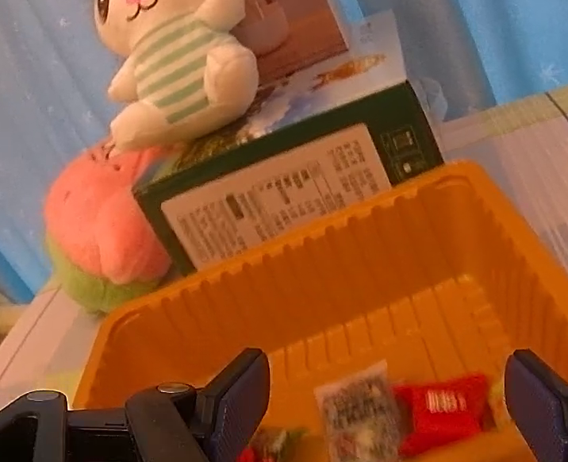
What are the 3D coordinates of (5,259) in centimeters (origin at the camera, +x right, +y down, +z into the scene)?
(-69.8, 7.1, 136.2)

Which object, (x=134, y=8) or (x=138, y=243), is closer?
(x=134, y=8)

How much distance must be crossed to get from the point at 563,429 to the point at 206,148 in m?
0.34

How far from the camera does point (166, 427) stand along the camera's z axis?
0.09 metres

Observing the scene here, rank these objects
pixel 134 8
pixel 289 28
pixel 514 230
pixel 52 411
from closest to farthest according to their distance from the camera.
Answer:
pixel 52 411 → pixel 514 230 → pixel 134 8 → pixel 289 28

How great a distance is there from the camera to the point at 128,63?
417mm

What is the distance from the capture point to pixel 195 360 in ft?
1.33

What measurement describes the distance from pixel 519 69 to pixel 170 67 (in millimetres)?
447

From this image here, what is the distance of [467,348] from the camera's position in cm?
31.7

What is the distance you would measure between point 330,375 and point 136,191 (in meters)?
0.18

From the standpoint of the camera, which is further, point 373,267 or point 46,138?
point 46,138

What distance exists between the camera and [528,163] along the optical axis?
1.483ft

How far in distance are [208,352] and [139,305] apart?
0.188ft

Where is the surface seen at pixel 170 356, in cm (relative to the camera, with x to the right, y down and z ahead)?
(-8.1, 8.7, 40.5)

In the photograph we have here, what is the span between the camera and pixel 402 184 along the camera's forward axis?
1.203ft

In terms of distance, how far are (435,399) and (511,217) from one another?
0.331 feet

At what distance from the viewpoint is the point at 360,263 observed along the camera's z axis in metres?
0.37

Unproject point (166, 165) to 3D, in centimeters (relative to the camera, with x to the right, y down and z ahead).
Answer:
(-8.4, -4.6, 41.5)

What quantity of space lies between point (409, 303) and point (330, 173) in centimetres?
9.8

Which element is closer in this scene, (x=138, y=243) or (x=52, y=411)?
(x=52, y=411)

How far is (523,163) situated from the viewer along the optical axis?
456 mm

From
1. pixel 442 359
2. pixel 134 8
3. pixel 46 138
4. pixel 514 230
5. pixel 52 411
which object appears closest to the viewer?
pixel 52 411

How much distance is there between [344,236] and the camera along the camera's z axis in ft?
1.21
